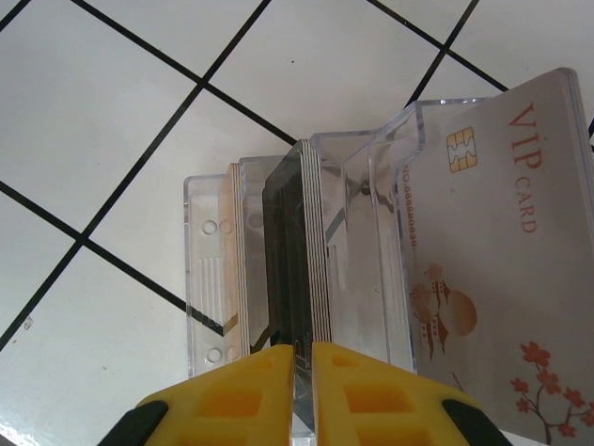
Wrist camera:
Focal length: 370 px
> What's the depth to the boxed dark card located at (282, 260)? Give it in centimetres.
Around 12.5 centimetres
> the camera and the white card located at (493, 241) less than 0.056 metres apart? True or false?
False
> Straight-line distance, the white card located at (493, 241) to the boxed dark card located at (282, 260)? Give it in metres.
Around 0.063 metres
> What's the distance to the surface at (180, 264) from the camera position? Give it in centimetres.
Around 18.2 centimetres
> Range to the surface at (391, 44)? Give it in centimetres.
Around 21.3 centimetres
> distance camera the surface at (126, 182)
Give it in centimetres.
Around 18.5 centimetres
